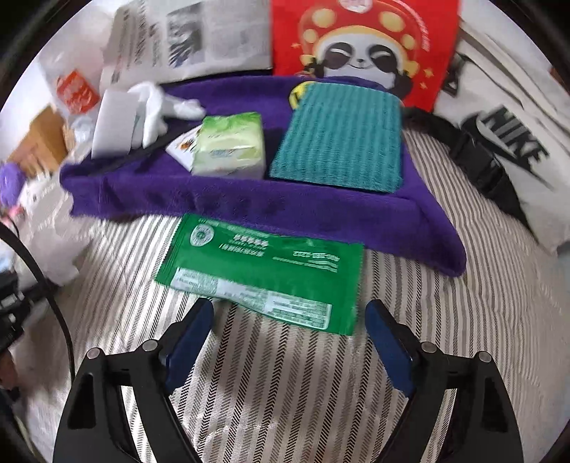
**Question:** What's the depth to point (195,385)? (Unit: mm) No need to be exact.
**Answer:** Its depth is about 94 mm.

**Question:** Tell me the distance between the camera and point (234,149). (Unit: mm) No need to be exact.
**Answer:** 138 mm.

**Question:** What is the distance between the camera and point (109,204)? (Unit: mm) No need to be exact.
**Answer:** 131 mm from the camera.

